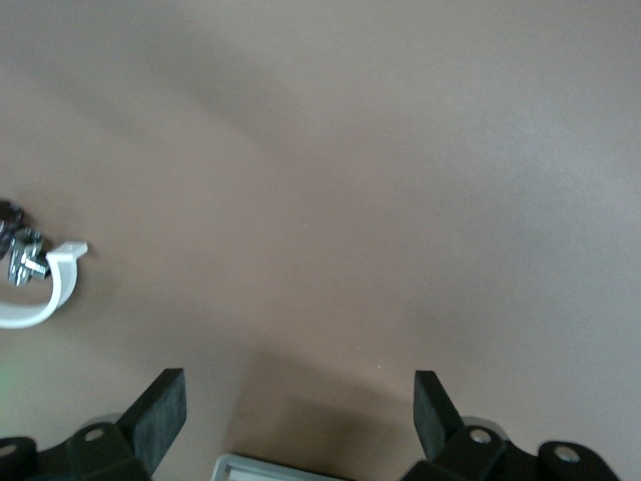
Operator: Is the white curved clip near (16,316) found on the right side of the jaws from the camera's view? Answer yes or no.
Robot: no
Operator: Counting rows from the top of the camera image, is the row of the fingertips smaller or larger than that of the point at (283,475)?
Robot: The row number is smaller for the fingertips.
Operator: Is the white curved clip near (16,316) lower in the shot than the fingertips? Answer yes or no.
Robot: No.
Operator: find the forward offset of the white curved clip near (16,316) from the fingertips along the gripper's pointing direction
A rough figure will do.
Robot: The fingertips would come level with the white curved clip near (16,316) after a forward move of 0.24 meters.
